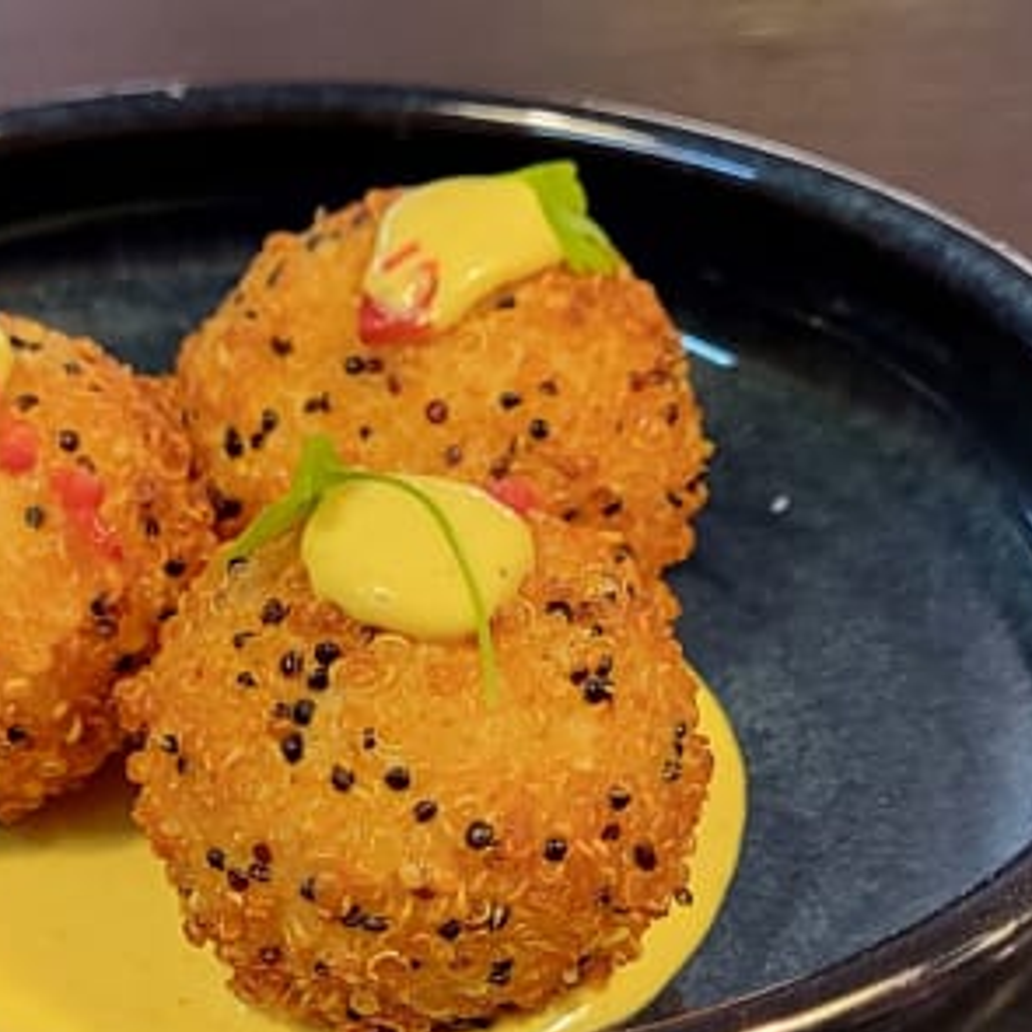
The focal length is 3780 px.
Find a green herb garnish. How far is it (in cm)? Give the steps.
Pixel: (313, 498)
Edges: (292, 484), (491, 617)
Apparent size = sqrt((491 - 292)^2 + (617 - 484)^2) = 239 px
True size ≈ 2.2 cm
Distance from the camera = focal length * true size / apparent size = 3780 * 2.2 / 239 = 34.8 cm
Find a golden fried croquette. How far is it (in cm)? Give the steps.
Pixel: (418, 792)
Edges: (138, 806), (704, 771)
Apparent size = sqrt((704 - 138)^2 + (806 - 771)^2) = 567 px
True size ≈ 5.0 cm
Distance from the camera = focal length * true size / apparent size = 3780 * 5.0 / 567 = 33.3 cm
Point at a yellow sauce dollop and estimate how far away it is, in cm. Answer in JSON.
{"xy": [131, 963], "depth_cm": 36.0}
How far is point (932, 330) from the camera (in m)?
0.411
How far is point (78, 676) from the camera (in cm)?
36.3
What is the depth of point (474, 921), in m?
0.331
